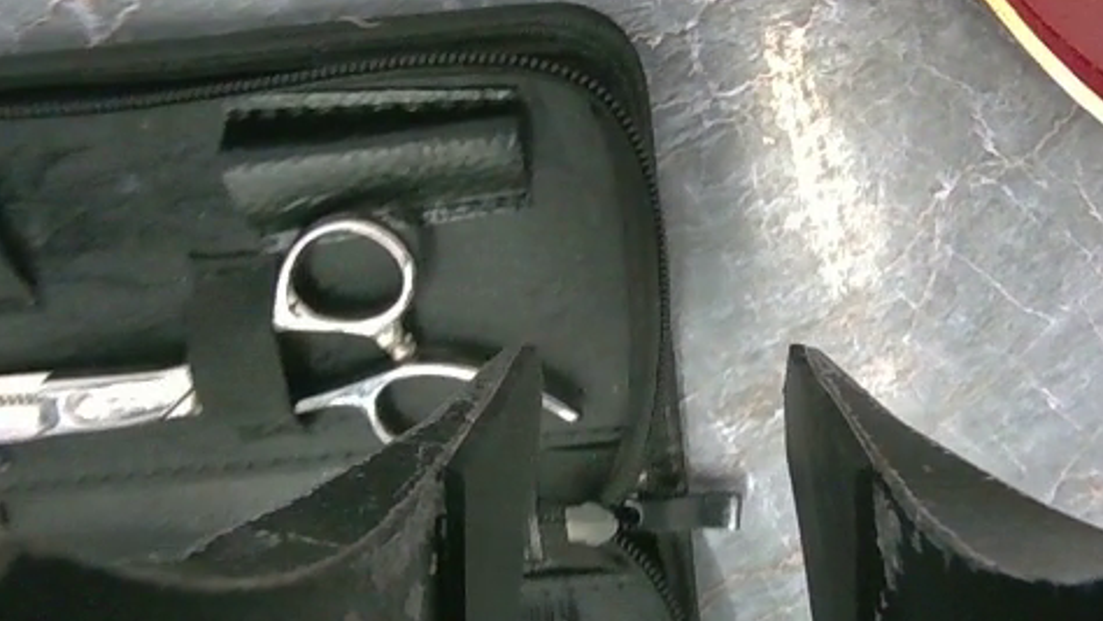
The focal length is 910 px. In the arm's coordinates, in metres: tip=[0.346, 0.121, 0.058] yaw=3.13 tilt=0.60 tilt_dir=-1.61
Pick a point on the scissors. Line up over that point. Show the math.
Scissors: at (31, 403)
Going straight down, the gripper lands at: (662, 293)
Error right in the picture ≈ -0.128 m
Error up in the picture ≈ -0.018 m
Picture right, in the arm's axes = (cos(yaw), sin(yaw)) = (cos(3.13), sin(3.13)) = (-1.000, 0.012)
Picture up, in the arm's axes = (-sin(yaw), cos(yaw)) = (-0.012, -1.000)
Move = error right × picture right + error up × picture up = -0.128 × (-1.000, 0.012) + (-0.018) × (-0.012, -1.000) = (0.128, 0.016) m
Goal = tip + move = (0.346, 0.121) + (0.128, 0.016) = (0.474, 0.137) m
Distance to move = √(0.128² + 0.016²) = 0.129 m
Lined up to begin with (within 0.02 m)? 0.129 ≥ 0.02, so no
